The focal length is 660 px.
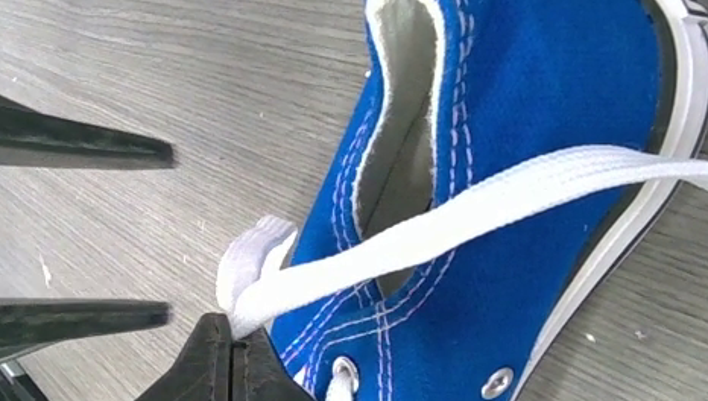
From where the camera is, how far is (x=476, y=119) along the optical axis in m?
0.115

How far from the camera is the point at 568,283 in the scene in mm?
143

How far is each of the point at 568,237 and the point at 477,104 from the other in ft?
0.124

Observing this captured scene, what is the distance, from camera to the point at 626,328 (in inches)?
6.76

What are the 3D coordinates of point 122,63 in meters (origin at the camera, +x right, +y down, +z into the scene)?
(-0.113, -0.067, 0.312)

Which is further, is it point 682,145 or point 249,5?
point 249,5

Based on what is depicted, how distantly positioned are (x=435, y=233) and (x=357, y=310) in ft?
0.136

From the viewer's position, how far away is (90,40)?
330 millimetres

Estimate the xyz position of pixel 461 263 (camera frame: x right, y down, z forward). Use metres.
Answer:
(0.020, 0.012, 0.129)

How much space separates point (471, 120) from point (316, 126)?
12.2cm

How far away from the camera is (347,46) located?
0.719 feet

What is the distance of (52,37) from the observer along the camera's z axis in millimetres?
358

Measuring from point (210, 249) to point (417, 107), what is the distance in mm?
176

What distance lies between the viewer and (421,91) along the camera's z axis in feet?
0.402

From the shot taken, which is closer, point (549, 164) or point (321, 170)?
point (549, 164)

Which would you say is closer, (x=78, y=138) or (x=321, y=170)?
(x=78, y=138)

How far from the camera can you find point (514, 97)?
116mm
